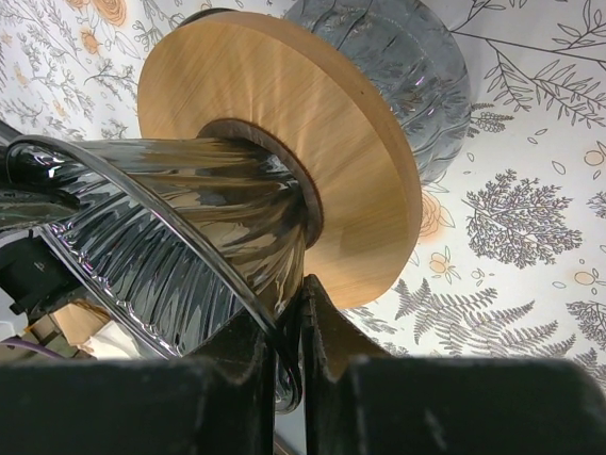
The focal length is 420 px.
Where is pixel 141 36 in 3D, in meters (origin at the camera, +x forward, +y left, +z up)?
(0.298, 0.117, 0.137)

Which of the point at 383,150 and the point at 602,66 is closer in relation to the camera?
the point at 383,150

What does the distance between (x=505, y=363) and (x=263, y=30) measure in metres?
0.105

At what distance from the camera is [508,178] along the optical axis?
213 millimetres

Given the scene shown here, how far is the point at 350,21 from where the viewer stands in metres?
0.198

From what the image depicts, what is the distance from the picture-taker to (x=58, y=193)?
0.126 metres

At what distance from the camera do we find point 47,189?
124mm

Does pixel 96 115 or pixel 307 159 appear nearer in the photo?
pixel 307 159

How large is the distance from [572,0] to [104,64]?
1.074 ft

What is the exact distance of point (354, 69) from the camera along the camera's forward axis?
118 millimetres

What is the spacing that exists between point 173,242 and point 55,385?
13.2 cm

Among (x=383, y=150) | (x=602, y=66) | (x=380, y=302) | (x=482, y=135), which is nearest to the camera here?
(x=383, y=150)

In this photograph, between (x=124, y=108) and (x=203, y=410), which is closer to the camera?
(x=203, y=410)

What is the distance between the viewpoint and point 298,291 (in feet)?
0.404

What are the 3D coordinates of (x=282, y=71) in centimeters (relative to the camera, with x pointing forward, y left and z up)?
(11.5, 0.6, 4.3)

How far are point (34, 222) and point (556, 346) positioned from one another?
0.948 feet

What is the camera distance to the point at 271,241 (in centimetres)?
11.9

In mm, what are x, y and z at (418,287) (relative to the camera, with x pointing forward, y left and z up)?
(299, -82, -43)

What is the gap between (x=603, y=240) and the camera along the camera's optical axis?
0.675ft

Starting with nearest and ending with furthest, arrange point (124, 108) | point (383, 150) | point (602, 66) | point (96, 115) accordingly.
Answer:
point (383, 150) < point (602, 66) < point (124, 108) < point (96, 115)

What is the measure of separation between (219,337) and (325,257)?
2.78 inches

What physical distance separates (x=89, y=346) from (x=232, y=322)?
89.4cm

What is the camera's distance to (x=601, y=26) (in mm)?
158
